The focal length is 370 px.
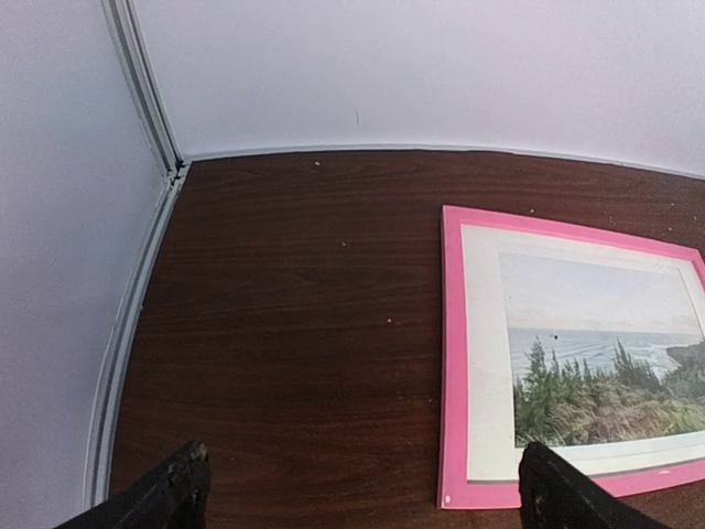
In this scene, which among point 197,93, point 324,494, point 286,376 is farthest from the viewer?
point 197,93

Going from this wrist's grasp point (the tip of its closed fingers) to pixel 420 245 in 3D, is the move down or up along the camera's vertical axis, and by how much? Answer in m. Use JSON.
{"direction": "up", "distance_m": 0.088}

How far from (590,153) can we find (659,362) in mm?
423

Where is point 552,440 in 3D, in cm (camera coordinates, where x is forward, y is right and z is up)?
(28.5, 17.4, -15.0)

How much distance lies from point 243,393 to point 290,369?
50mm

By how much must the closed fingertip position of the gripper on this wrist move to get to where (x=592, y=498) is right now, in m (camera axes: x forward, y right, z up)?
(-0.034, 0.048, 0.005)

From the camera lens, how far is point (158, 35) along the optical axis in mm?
384

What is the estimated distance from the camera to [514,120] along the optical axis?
531 mm

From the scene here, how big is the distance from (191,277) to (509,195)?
0.43 metres

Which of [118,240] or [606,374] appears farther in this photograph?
[118,240]

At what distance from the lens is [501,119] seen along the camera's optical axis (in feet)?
1.74

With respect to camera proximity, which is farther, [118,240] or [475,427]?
[118,240]

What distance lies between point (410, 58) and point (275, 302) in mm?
372

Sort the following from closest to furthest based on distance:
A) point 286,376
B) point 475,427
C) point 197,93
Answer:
1. point 475,427
2. point 286,376
3. point 197,93

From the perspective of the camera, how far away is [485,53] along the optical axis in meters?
0.44

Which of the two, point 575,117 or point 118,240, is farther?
point 575,117

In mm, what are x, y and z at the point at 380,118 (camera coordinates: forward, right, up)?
(530, 29, 239)

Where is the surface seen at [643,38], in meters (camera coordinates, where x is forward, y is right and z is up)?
(0.390, 0.454, 0.382)

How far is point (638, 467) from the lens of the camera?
259mm

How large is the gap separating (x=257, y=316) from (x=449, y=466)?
0.23 meters

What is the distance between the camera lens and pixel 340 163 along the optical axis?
517 mm

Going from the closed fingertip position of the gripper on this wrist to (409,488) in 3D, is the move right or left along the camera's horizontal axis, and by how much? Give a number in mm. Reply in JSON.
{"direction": "right", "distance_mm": 38}

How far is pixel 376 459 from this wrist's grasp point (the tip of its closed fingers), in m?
0.22

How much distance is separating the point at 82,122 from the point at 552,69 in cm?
64.4

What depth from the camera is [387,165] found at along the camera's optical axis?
515mm

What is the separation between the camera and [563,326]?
356 millimetres

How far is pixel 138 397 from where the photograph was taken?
30.9cm
